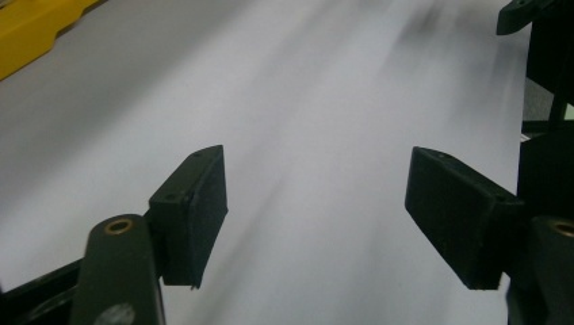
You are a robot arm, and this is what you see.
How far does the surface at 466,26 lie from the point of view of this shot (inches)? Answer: In this image, the depth of the surface at 466,26 is roughly 12.1 in.
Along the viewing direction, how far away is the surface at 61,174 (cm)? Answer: The camera sees the surface at 61,174 at a depth of 15.5 cm.
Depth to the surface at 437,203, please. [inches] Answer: The depth of the surface at 437,203 is 3.5 in.
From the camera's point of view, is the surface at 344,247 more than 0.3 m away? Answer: nope
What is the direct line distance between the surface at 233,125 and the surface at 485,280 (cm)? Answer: A string stretched from the surface at 233,125 to the surface at 485,280 would measure 15.5 cm.
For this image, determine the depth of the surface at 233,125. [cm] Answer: Along the camera's viewing axis, the surface at 233,125 is 19.2 cm out.
